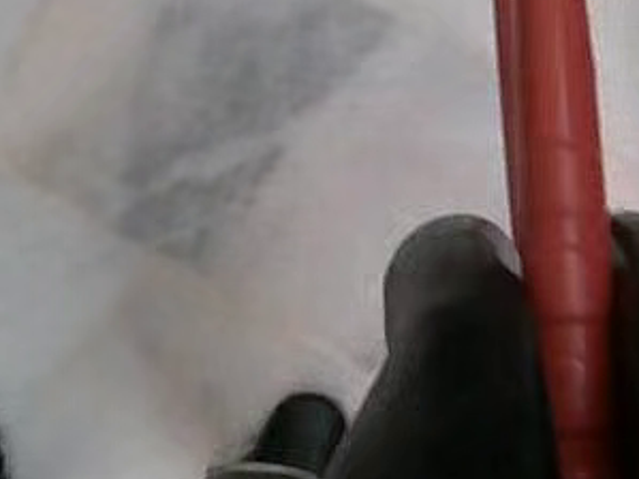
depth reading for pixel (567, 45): 7.7 centimetres.
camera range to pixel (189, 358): 65.8 centimetres.
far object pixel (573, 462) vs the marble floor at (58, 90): The marble floor at (58, 90).
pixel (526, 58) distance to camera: 7.8 centimetres.
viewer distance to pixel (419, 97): 65.2 centimetres.
